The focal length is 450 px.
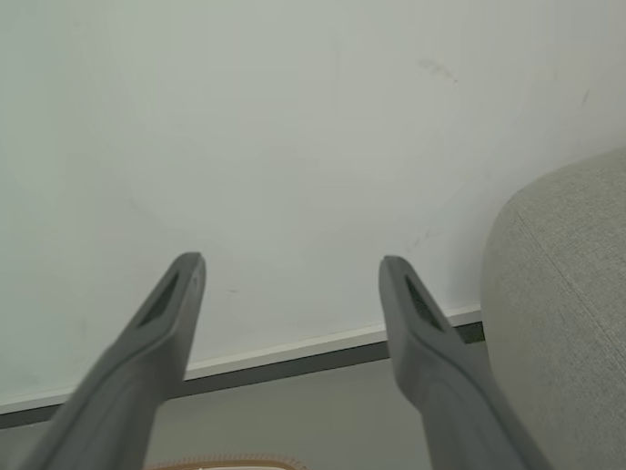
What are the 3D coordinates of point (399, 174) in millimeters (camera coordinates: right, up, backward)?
(112, 80, -585)

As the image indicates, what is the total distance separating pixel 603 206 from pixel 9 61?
65.8 centimetres

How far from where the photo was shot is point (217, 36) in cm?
50.5

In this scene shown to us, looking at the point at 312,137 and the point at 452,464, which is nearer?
the point at 452,464

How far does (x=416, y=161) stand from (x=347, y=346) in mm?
325

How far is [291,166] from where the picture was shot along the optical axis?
582 millimetres

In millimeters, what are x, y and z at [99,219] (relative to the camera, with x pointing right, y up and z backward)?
(-314, 22, -631)

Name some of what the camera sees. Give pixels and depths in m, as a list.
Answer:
- basket [262,467]: 0.480 m

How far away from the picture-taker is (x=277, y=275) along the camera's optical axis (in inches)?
26.52

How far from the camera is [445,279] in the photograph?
0.669 meters

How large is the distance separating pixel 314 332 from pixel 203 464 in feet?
0.933

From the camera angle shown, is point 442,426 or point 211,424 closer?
point 442,426

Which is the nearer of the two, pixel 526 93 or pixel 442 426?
pixel 442 426

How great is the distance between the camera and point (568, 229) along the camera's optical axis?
36.0 centimetres

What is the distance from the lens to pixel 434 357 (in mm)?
78

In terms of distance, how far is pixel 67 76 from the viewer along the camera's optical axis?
0.530m

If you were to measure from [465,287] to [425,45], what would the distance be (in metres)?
0.355

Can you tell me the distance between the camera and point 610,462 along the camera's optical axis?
248mm
